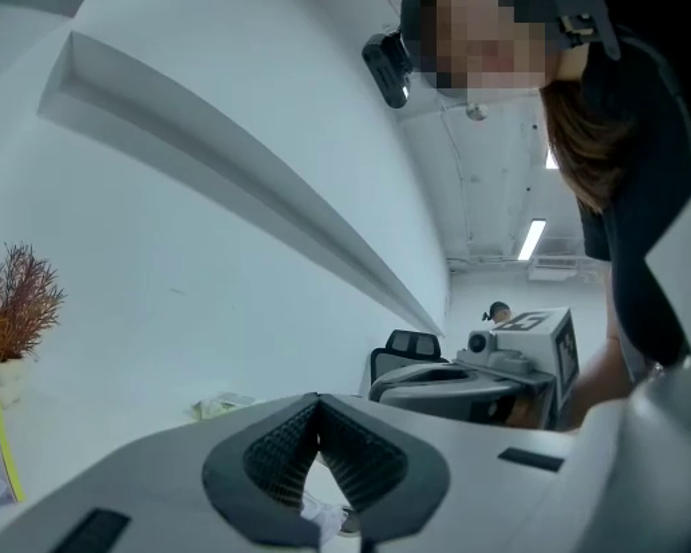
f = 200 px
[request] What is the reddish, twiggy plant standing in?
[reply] A pale pot
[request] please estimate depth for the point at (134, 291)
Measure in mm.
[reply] 335
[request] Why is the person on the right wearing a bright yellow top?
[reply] The person's top is actually dark, not bright yellow.
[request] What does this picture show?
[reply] A gripper's dark jaws are seen up close in a white room, with a person in dark clothing leaning in on the right, a second gripper-like device, an office chair and a reddish plant.
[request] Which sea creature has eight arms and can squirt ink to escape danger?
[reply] An octopus has eight arms and can squirt ink.
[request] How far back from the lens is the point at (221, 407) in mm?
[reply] 337
